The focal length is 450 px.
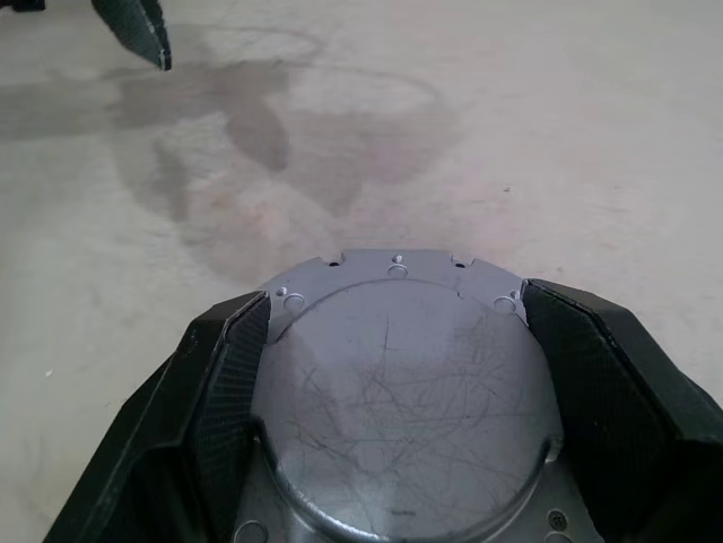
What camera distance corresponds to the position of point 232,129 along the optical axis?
0.730ft

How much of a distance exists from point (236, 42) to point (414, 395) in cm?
27.4

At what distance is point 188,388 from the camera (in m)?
0.07

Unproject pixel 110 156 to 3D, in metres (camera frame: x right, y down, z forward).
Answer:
(-0.115, -0.053, 0.208)

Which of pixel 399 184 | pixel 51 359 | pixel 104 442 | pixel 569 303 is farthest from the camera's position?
pixel 399 184

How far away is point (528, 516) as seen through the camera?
7.2 cm

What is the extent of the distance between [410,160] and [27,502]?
17.9 cm

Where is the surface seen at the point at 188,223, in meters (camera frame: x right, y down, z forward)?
(-0.067, -0.019, 0.179)

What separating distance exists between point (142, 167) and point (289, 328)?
0.14m

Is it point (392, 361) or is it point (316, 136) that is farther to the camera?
point (316, 136)

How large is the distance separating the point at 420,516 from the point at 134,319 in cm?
11.5

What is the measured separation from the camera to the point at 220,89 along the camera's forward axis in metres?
0.25

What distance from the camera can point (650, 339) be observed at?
0.226 ft

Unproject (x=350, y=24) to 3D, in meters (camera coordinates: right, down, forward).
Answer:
(-0.003, -0.166, 0.300)

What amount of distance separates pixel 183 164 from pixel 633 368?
0.638 feet

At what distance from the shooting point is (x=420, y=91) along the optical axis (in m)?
0.24

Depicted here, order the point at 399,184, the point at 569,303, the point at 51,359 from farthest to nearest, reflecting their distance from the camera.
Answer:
the point at 399,184
the point at 51,359
the point at 569,303

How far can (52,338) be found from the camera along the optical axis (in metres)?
0.14

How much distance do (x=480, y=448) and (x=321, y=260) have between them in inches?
2.35

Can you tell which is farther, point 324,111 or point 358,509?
point 324,111

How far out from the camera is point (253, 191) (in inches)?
7.58

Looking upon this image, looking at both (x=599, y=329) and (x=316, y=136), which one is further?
(x=316, y=136)

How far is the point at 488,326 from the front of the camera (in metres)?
0.10
